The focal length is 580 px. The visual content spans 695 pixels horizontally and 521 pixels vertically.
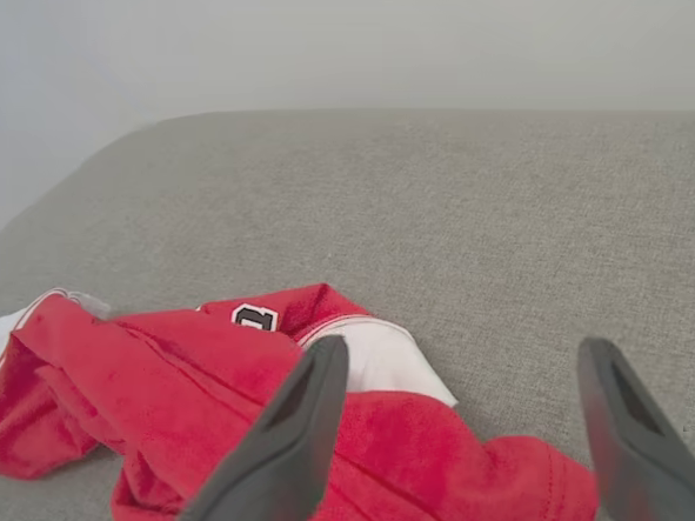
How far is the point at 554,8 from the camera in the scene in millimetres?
510

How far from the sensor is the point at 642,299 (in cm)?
24.2

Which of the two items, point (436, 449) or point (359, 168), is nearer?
point (436, 449)

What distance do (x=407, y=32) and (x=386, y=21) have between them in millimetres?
26

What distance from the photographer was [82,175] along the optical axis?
23.92 inches

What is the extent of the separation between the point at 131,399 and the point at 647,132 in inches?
12.37

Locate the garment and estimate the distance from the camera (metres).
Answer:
[395,454], 0.190 metres

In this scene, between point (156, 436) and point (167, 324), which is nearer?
point (156, 436)

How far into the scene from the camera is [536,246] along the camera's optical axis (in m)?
0.29

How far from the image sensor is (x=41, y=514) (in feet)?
1.01

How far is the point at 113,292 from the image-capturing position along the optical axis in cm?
41.1

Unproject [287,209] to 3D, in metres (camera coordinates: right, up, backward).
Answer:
(-0.038, 0.033, -0.405)

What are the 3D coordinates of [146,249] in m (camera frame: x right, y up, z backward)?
(-0.136, 0.007, -0.437)

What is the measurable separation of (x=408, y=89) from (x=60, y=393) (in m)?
0.51

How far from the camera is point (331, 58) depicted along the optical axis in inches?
27.35

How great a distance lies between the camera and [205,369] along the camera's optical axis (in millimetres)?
238

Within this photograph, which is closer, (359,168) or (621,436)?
(621,436)

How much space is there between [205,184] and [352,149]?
0.12 m
